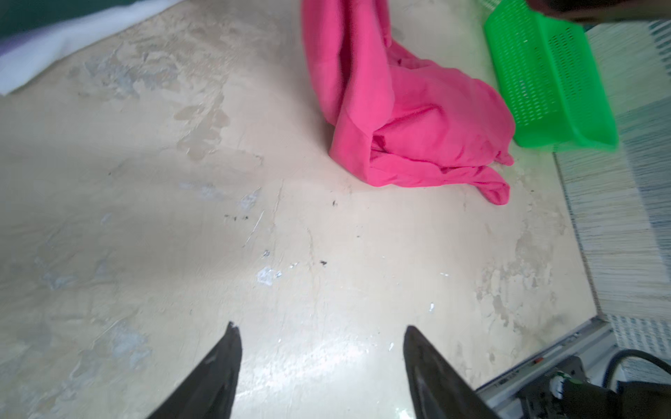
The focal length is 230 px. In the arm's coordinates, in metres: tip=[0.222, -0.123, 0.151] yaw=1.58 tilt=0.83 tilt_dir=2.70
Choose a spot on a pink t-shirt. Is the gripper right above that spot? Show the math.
Pink t-shirt: at (410, 119)
Spot straight below the gripper: (254, 300)
Error right in the picture ≈ 0.170 m
Error up in the picture ≈ 0.196 m
Picture right, in the arm's axes = (cos(yaw), sin(yaw)) = (cos(1.58), sin(1.58)) = (-0.009, 1.000)
Picture up, in the arm's axes = (-sin(yaw), cos(yaw)) = (-1.000, -0.009)
Move = error right × picture right + error up × picture up = 0.170 × (-0.009, 1.000) + 0.196 × (-1.000, -0.009) = (-0.198, 0.168) m
Target = tip + move = (0.222, -0.123) + (-0.198, 0.168) = (0.024, 0.045) m
Length of the move = √((-0.198)² + 0.168²) = 0.260 m
Lined up (within 0.02 m)? 0.260 ≥ 0.02, so no
